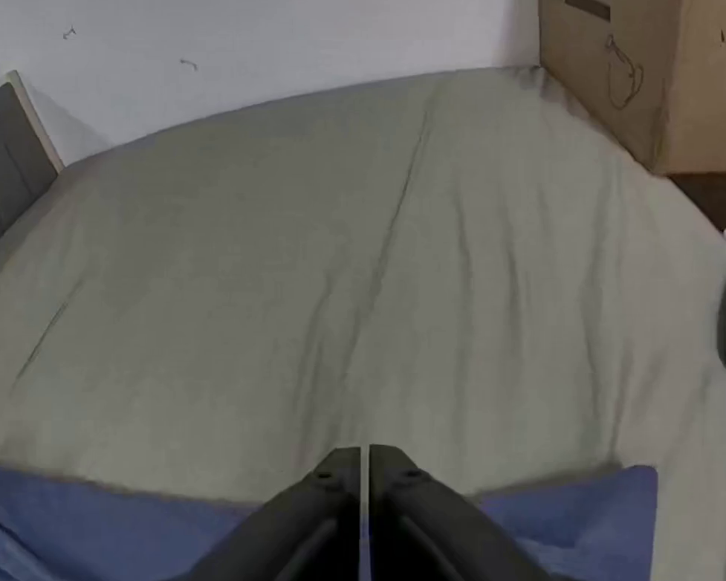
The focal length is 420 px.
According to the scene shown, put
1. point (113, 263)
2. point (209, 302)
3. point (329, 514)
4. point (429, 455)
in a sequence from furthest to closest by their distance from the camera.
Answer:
point (113, 263)
point (209, 302)
point (429, 455)
point (329, 514)

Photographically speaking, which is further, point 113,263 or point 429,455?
point 113,263

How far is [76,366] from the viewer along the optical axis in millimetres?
455

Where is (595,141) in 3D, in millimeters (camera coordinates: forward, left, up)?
(618, -395, 250)

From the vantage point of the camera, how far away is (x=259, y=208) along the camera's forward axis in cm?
63.2

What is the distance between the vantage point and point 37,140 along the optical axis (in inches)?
40.85

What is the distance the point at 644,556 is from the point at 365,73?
111.0 centimetres

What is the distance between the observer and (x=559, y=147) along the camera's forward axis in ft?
2.032

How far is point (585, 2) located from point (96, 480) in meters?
1.047

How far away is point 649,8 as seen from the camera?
1.379ft

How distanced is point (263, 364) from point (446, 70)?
920 mm

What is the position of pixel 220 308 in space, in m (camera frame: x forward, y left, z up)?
(0.482, 0.169, -0.022)

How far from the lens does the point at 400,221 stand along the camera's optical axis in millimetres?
537

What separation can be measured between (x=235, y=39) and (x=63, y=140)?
27.42 inches

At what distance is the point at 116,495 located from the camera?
1.040ft

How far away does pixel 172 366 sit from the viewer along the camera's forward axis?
0.431 metres

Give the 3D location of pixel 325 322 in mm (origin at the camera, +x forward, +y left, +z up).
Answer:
(437, 39, -33)

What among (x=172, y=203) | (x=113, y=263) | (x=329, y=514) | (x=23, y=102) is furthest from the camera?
(x=23, y=102)

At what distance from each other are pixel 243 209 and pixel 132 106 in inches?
30.02

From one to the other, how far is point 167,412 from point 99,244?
45.0 cm

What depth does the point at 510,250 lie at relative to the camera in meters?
0.465

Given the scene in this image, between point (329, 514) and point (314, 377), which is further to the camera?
point (314, 377)

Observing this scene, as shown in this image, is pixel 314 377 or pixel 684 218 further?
pixel 684 218
